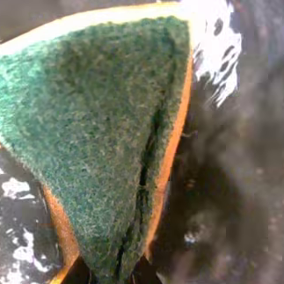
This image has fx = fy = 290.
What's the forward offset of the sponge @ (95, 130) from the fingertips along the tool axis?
0.6 centimeters

